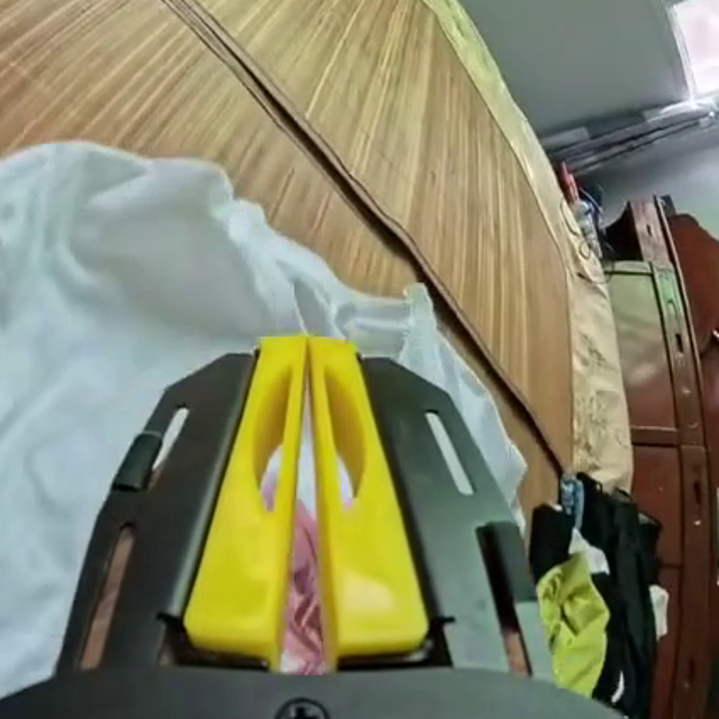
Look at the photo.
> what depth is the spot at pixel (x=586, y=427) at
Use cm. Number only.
129.7
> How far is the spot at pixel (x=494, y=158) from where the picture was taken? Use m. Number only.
1.013
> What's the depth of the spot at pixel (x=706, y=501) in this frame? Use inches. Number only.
51.1
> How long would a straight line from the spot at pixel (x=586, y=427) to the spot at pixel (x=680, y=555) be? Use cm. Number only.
54.6
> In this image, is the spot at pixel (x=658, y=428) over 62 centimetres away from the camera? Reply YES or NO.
YES
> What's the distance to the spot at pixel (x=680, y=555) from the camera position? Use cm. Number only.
124.2
